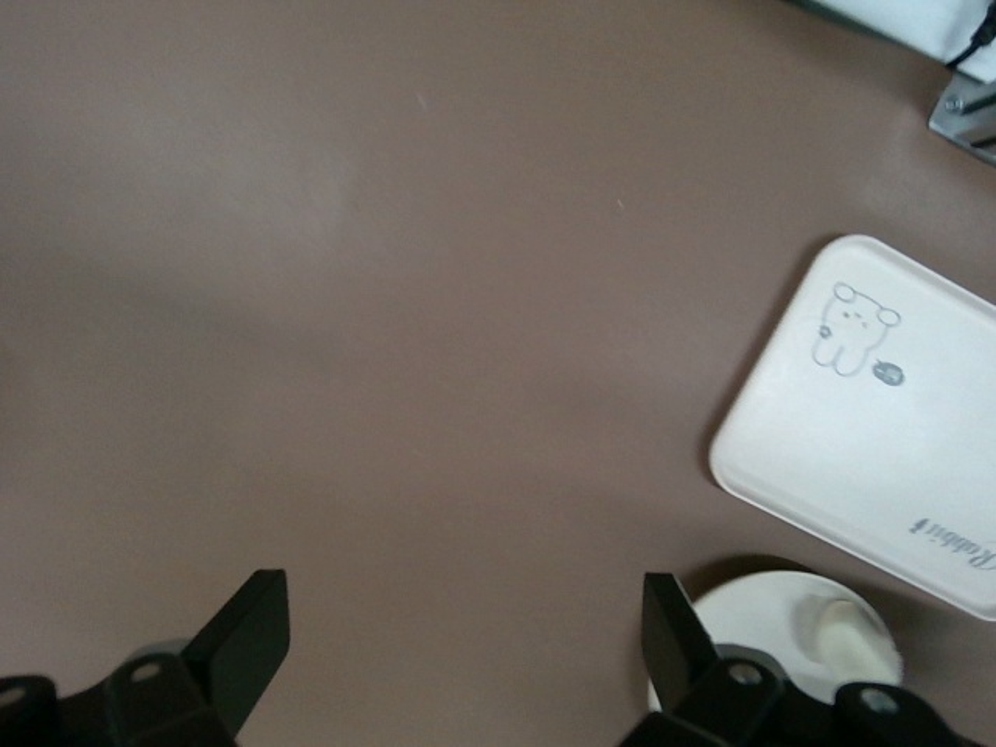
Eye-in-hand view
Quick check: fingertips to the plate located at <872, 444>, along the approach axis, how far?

31.2 centimeters

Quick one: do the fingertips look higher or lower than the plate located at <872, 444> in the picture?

lower

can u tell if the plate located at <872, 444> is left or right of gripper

right

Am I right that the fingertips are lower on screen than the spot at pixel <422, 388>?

yes

